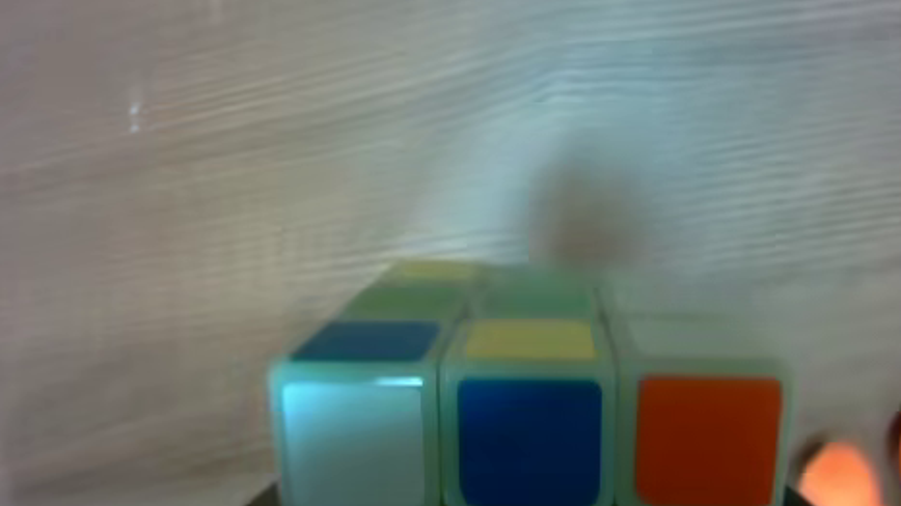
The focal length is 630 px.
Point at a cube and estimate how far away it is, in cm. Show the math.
Pixel: (525, 402)
Endpoints: (442, 420), (614, 420)
Apparent span = 614 − 442 = 172 px
Real span ≈ 1.8 cm
Depth = focal length × real span ÷ apparent span = 630 × 1.8 ÷ 172 = 6.6 cm
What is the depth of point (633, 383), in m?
0.064
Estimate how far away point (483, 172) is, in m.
0.269
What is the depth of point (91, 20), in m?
0.285
